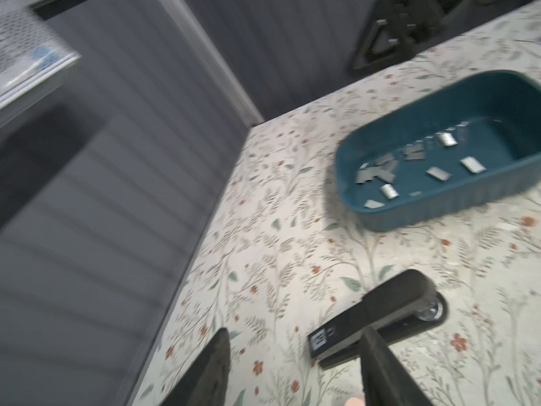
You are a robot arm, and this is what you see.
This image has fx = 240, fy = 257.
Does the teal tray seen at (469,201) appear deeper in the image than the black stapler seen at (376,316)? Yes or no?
Yes
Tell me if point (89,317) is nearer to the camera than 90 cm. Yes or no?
Yes
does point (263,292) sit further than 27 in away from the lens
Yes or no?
No
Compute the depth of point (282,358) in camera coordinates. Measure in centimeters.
30.7 cm
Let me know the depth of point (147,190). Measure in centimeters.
54.0 cm
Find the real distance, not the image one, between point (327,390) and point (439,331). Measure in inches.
5.2 in
